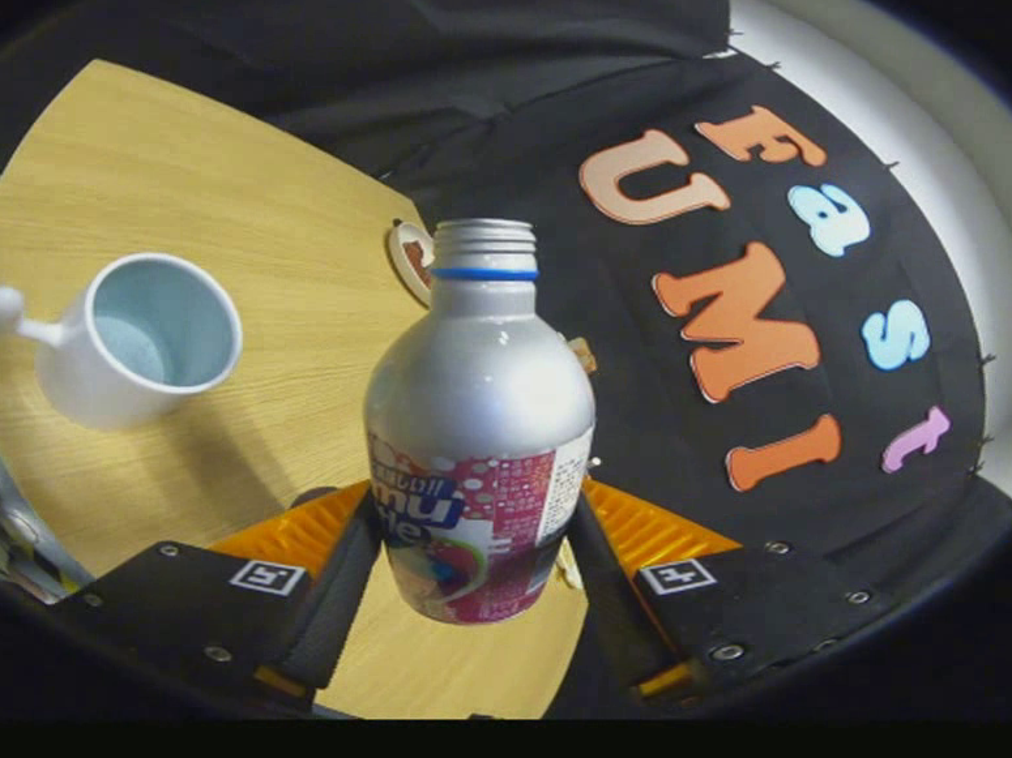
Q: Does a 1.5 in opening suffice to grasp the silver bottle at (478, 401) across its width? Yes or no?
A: no
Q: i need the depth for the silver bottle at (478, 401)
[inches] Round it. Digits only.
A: 4
